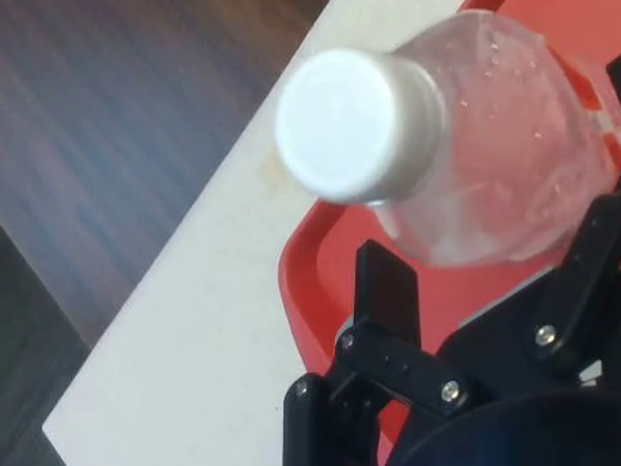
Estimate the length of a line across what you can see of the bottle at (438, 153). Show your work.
Actual size ~ 6.3 cm
Edge pixels: (392, 237), (512, 21)
Apparent size = sqrt((512 - 392)**2 + (237 - 21)**2) = 247 px
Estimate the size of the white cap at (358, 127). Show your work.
Actual size ~ 3.5 cm
Edge pixels: (276, 115), (441, 140)
Apparent size = sqrt((441 - 276)**2 + (140 - 115)**2) = 167 px
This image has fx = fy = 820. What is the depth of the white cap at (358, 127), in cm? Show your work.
Depth = focal length * actual size / apparent size = 820 * 3.5 / 167 = 17.2 cm
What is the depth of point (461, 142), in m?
0.186
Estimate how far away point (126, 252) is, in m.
0.551
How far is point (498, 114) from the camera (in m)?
0.193
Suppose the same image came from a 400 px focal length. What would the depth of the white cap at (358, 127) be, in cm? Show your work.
Depth = focal length * actual size / apparent size = 400 * 3.5 / 167 = 8.4 cm
